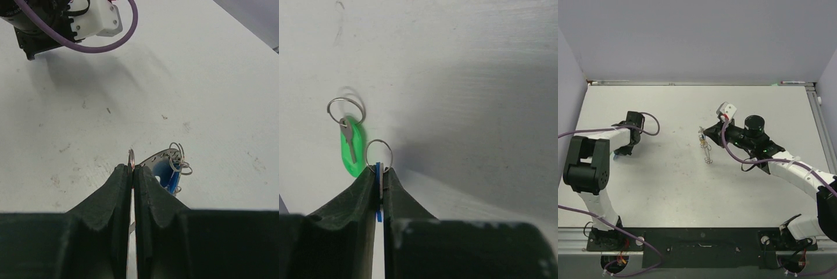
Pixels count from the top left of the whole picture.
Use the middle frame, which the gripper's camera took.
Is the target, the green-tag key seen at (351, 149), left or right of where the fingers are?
Left
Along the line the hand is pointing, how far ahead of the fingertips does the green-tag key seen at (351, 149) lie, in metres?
0.022 metres
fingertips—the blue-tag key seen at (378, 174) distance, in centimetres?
2.3 centimetres
